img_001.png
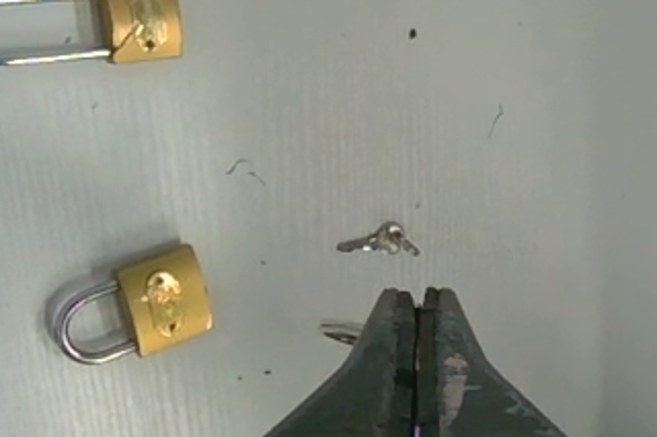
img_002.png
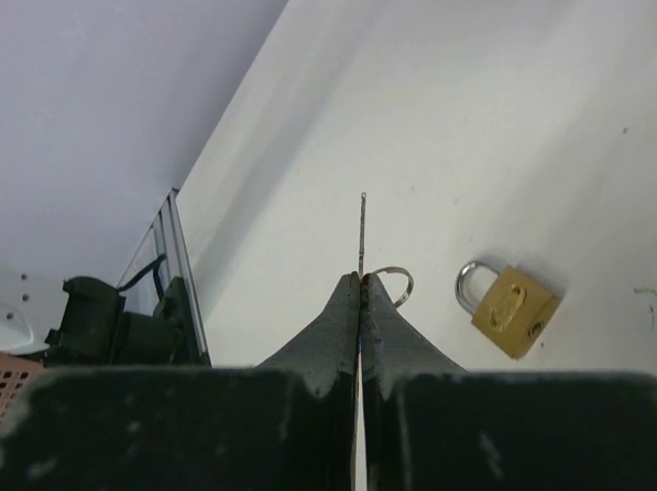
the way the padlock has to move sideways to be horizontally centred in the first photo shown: right.
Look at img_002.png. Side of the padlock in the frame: right.
